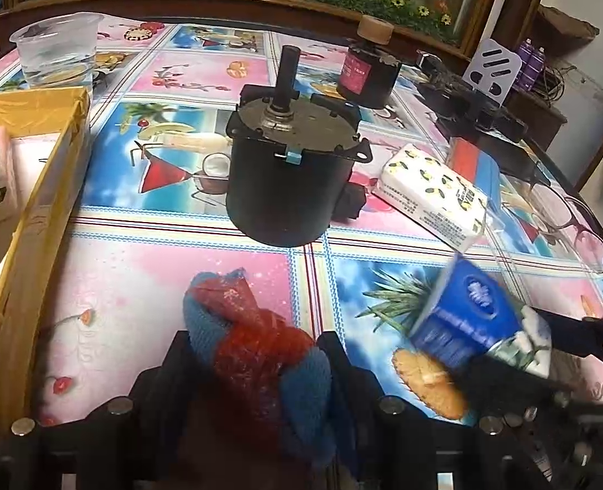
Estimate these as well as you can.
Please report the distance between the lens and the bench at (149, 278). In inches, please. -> Roughly 5.5 inches.
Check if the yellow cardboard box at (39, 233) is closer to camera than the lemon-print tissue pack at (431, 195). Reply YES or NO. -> YES.
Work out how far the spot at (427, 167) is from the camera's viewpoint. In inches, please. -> Roughly 8.4 inches.
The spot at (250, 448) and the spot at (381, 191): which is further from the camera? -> The spot at (381, 191).
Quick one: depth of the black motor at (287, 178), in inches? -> Roughly 5.5 inches.
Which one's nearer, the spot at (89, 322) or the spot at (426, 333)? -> The spot at (89, 322).
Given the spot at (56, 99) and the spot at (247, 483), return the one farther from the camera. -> The spot at (56, 99).
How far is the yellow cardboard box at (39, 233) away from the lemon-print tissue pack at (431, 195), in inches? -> Roughly 8.1 inches.
